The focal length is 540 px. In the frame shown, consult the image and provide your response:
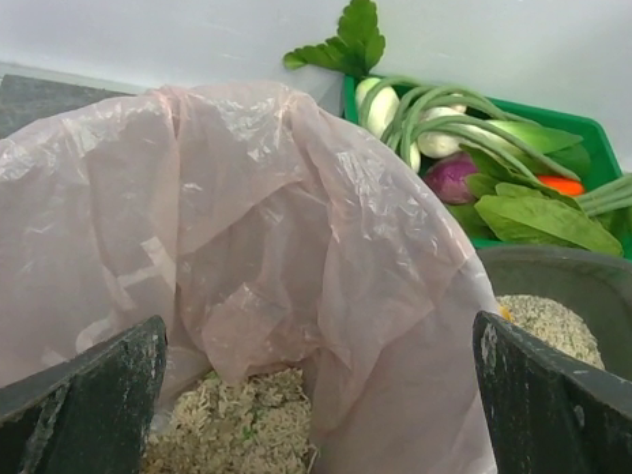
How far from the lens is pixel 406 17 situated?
2.000ft

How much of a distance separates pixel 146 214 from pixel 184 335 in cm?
13.3

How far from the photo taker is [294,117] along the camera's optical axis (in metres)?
0.28

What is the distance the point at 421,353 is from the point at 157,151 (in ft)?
0.57

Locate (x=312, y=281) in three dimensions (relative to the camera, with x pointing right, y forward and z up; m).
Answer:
(-0.002, 0.331, -0.028)

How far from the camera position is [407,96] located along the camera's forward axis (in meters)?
0.62

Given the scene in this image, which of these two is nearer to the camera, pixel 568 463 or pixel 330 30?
pixel 568 463

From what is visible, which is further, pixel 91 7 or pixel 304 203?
pixel 91 7

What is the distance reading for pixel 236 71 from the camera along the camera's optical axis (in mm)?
662

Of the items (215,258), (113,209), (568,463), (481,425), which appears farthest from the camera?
(215,258)

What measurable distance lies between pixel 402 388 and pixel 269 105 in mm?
170

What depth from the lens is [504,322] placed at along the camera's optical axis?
136 millimetres

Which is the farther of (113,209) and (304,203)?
(304,203)

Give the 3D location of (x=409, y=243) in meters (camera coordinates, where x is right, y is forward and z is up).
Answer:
(0.048, 0.276, -0.003)

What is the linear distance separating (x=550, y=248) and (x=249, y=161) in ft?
1.11

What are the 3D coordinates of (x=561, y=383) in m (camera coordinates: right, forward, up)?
(0.045, 0.094, -0.027)

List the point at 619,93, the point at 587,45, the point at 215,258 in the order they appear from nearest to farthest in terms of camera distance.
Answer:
the point at 215,258 < the point at 587,45 < the point at 619,93

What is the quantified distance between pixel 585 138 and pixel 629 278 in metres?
0.28

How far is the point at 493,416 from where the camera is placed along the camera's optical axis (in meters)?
0.13

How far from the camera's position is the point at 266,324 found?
1.231 ft

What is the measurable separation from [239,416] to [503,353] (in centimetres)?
34.8

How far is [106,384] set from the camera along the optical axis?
110 millimetres

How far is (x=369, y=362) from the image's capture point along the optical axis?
1.056ft
